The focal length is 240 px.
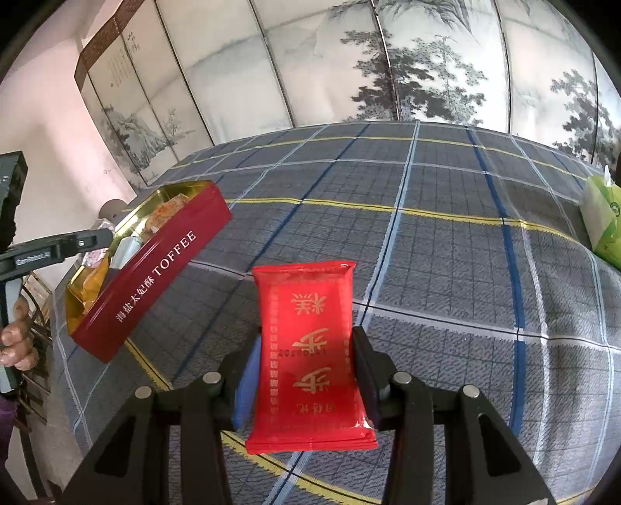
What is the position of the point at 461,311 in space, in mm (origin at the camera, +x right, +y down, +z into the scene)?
(97, 27, 125)

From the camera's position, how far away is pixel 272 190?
296mm

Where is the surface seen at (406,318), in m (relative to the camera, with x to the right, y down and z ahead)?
(0.061, 0.031, 0.135)

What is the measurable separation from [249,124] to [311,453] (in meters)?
1.29

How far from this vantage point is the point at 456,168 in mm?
238

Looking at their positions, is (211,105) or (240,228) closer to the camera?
(240,228)

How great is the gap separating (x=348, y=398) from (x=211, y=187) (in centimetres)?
24.1

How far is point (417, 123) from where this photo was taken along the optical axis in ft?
1.26

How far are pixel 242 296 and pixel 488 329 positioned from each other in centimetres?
17.6

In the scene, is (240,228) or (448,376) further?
(240,228)

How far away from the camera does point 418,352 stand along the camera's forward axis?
0.386ft

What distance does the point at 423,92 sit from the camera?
0.63 m

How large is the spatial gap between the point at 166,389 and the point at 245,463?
82 mm

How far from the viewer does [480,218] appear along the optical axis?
6.78 inches

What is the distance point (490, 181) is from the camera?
8.10 inches

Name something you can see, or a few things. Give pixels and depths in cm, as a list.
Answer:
- red snack packet (311, 350): 10.9 cm
- blue-grey plaid tablecloth (427, 233): 17.7 cm

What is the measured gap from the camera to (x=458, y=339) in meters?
0.12

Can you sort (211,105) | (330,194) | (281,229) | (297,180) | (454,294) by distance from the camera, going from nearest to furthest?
(454,294)
(281,229)
(330,194)
(297,180)
(211,105)
